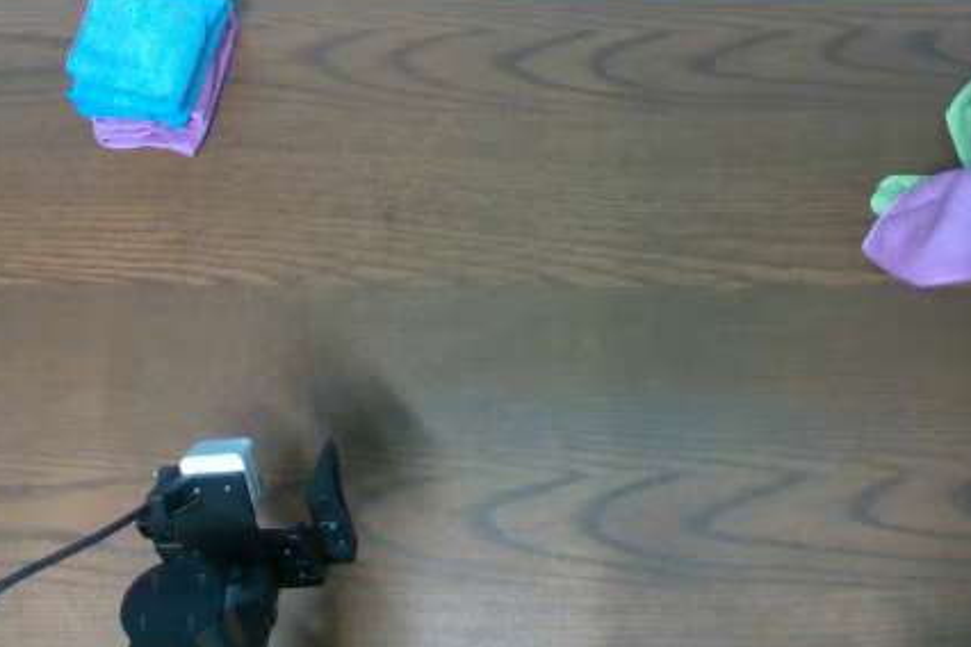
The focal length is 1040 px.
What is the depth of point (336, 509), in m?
0.713
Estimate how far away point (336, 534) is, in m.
0.724
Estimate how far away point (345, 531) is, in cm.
72.6
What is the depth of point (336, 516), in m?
0.718
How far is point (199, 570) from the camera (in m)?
0.602
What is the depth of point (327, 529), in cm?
72.0
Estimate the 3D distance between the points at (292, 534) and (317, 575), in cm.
4.9
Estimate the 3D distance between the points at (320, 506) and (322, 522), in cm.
1.6
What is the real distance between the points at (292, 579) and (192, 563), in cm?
13.3
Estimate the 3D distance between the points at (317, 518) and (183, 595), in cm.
13.9
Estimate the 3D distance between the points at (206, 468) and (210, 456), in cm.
0.9
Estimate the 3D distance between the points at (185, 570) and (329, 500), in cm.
12.3
